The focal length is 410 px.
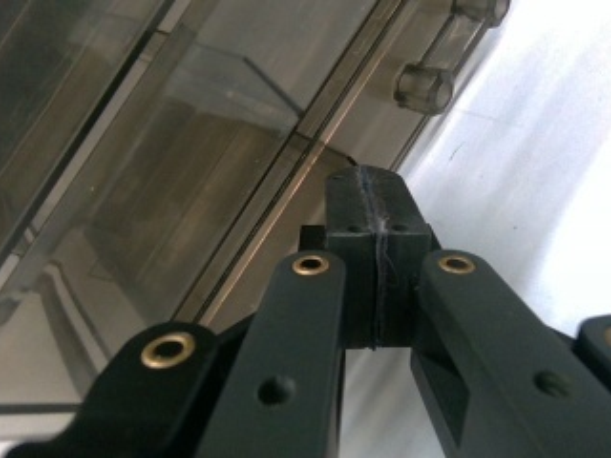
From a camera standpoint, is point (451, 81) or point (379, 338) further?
point (451, 81)

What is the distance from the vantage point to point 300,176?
0.298 feet

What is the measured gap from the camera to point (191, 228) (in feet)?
0.26

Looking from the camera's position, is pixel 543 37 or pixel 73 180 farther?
pixel 543 37

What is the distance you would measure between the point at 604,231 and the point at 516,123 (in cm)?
3.3

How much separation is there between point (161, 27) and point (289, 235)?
4.5cm

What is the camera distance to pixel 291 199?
9.0 centimetres

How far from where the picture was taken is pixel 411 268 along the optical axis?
6.7cm

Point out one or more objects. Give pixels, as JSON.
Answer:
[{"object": "small clear knob", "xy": [422, 88]}]

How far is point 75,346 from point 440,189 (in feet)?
0.28

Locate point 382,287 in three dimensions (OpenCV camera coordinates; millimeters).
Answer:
(13, 10, 68)

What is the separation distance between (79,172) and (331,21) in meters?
0.05

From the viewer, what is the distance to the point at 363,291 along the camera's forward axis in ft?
0.23

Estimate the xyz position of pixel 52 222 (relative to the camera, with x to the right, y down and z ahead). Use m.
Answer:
(-0.038, -0.001, 0.064)

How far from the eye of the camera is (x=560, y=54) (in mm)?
96

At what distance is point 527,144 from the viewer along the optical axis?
0.308 feet

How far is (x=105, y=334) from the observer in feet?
0.25
